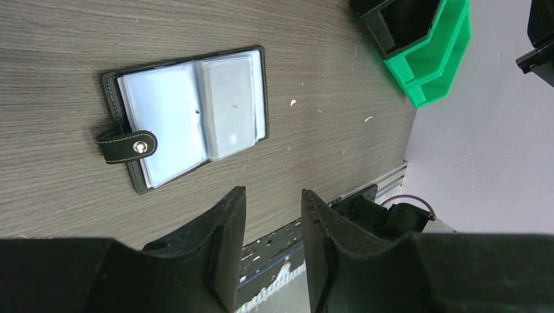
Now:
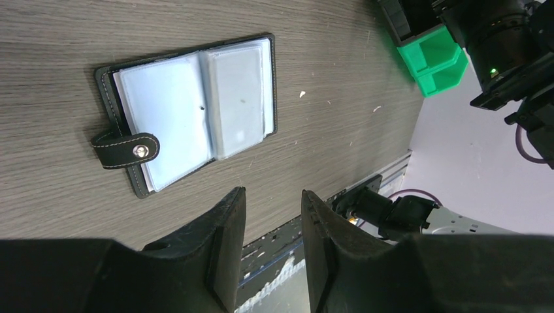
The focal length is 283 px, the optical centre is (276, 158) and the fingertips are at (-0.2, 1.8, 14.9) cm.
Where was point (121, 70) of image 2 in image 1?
[125, 75]
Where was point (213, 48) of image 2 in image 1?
[208, 58]
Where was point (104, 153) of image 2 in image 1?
[107, 149]
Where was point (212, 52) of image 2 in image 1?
[206, 61]
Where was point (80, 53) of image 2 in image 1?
[89, 61]
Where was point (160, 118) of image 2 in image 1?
[159, 119]
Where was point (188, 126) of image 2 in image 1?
[184, 128]
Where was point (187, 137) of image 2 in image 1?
[184, 138]
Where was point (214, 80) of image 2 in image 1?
[208, 86]
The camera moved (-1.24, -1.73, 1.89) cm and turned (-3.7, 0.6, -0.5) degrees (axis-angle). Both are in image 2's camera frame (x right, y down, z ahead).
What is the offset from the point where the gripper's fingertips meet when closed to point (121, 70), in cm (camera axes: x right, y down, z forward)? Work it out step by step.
In image 1: (125, 75)
Lens distortion: small
Corrected for the turn = (125, 75) rotated by (3.7, -0.6, 0.5) degrees = (119, 53)
Shift in y = 53 - 70 = -17 px
Pixels from centre = 53 - 158 = -105 px
Depth = (focal length * move down - pixels from centre * move ahead) / shift = (283 * (-1.73) - (-105) * 1.89) / (-17) = (-489.59 - (-198.45)) / (-17) = -291.14 / (-17) = 17.1 cm
Right of the camera = (x - centre x) * depth / focal length = (121 - 276) * 17.1 / 283 = -9.4 cm
Down from the camera = (y - centre y) * depth / focal length = (70 - 158) * 17.1 / 283 = -5.3 cm
Offset = (right, down, depth) - fingertips = (-9.4, -5.3, 17.1) - (-0.2, 1.8, 14.9) = (-9.2, -7.1, 2.2) cm
Between the fingers? no
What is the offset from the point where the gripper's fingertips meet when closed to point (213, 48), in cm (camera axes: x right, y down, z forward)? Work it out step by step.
In image 1: (208, 58)
Lens distortion: small
Corrected for the turn = (208, 58) rotated by (3.7, -0.6, 0.5) degrees = (204, 36)
Shift in y = 36 - 48 = -12 px
Pixels from centre = 36 - 158 = -122 px
Depth = (focal length * move down - pixels from centre * move ahead) / shift = (283 * (-1.73) - (-122) * 1.89) / (-12) = (-489.59 - (-230.58)) / (-12) = -259.01 / (-12) = 21.6 cm
Right of the camera = (x - centre x) * depth / focal length = (213 - 276) * 21.6 / 283 = -4.8 cm
Down from the camera = (y - centre y) * depth / focal length = (48 - 158) * 21.6 / 283 = -8.4 cm
Offset = (right, down, depth) - fingertips = (-4.8, -8.4, 21.6) - (-0.2, 1.8, 14.9) = (-4.6, -10.2, 6.7) cm
Between the fingers? no
